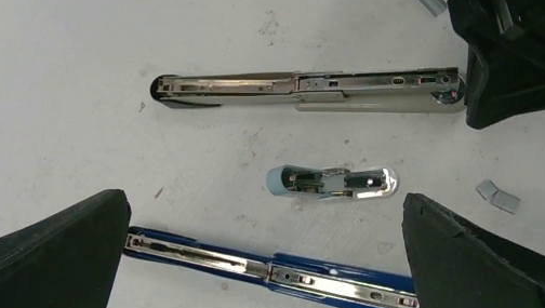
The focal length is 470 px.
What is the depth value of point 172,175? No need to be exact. About 45 cm.
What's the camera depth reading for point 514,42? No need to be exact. About 22 cm.
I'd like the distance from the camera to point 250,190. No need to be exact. About 43 cm.
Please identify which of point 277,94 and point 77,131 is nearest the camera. Point 277,94.
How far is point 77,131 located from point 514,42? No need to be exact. About 42 cm.
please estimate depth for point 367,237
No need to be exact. About 39 cm.
